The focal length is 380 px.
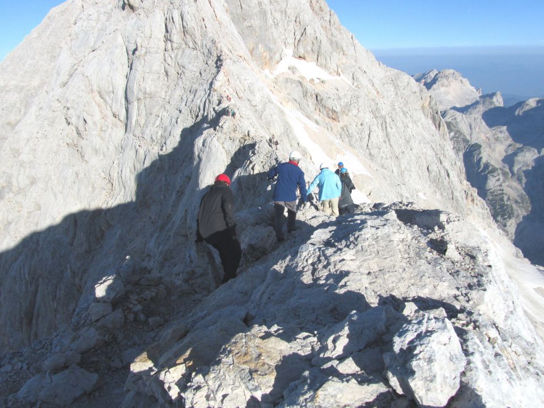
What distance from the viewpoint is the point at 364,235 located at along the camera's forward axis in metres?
6.46

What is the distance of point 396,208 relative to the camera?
30.9ft

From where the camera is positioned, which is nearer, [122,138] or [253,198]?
[253,198]

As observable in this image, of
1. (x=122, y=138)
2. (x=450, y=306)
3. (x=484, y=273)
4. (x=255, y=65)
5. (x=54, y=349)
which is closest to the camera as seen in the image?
(x=450, y=306)

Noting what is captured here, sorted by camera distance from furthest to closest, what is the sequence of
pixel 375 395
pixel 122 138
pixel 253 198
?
pixel 122 138 → pixel 253 198 → pixel 375 395

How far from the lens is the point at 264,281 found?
6.59 meters

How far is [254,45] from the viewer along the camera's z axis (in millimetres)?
37094

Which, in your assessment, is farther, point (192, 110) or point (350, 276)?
point (192, 110)

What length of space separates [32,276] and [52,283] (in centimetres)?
128

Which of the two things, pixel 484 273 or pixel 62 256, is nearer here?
pixel 484 273

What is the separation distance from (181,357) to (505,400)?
321 centimetres

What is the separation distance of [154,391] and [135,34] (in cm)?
2403

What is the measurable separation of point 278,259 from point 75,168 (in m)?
21.1

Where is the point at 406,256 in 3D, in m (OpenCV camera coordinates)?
(2.11, 0.84, 6.01)

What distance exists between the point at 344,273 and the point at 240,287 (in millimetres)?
2293

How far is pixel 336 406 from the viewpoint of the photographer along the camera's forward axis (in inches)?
126

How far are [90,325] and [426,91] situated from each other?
2362 inches

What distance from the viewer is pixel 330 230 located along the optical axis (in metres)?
7.36

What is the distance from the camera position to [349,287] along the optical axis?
5.29 m

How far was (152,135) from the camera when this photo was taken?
21406 mm

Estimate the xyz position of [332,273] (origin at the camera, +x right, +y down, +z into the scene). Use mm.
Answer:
(903, 1039, 5703)

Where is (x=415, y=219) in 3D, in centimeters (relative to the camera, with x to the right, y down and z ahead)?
(294, 32, 780)

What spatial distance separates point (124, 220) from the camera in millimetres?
20344
